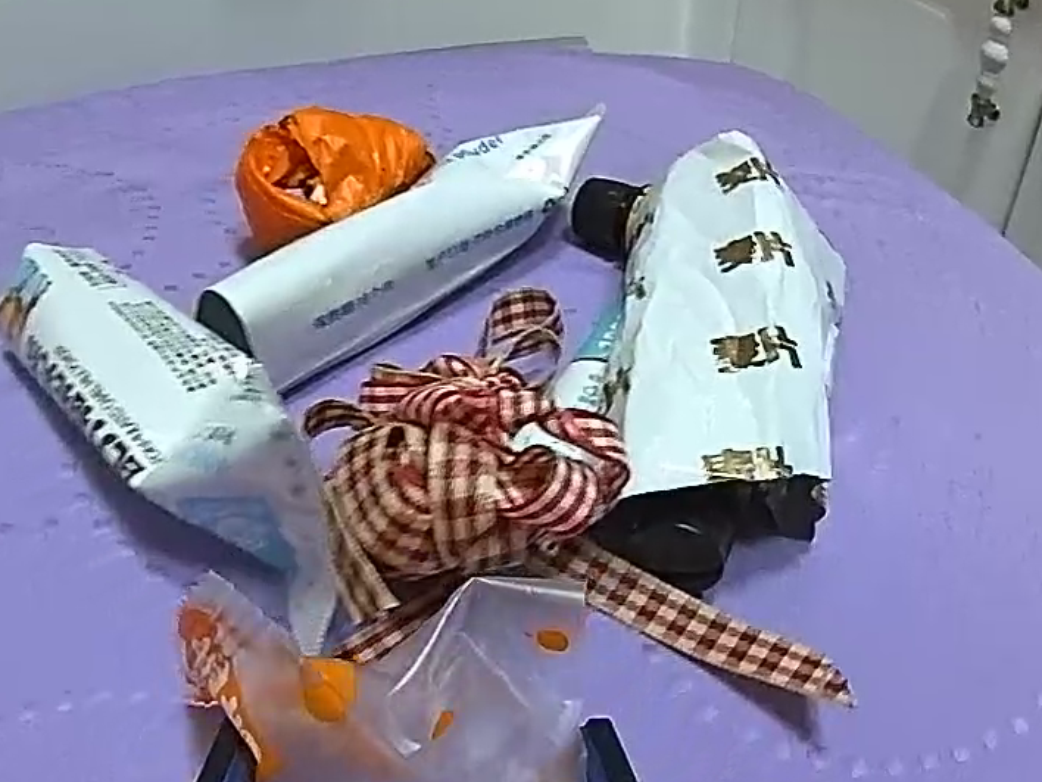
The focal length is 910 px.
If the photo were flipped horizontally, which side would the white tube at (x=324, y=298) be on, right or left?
Right.
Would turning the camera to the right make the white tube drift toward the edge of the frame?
Yes.
